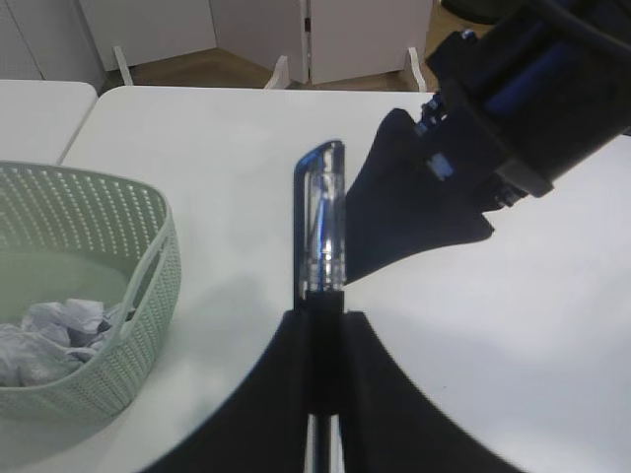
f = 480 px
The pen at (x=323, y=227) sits 4.6 inches from the camera.
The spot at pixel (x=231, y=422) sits 2.9 inches from the camera.
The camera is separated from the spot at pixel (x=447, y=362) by 13.6 inches.
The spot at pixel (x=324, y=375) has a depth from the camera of 4.2 inches.
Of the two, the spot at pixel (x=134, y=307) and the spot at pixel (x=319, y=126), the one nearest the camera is the spot at pixel (x=134, y=307).
